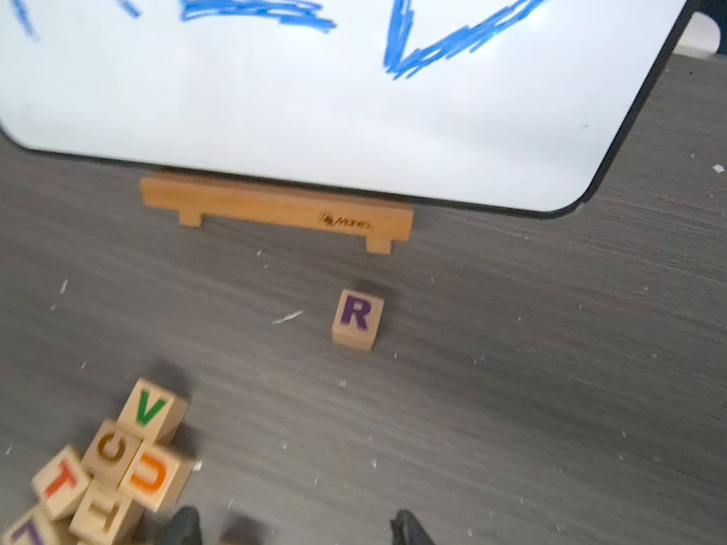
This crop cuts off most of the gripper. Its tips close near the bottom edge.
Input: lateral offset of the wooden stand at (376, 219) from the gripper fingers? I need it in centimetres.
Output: 3.8 to the right
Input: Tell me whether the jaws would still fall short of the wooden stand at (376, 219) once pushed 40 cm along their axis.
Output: no
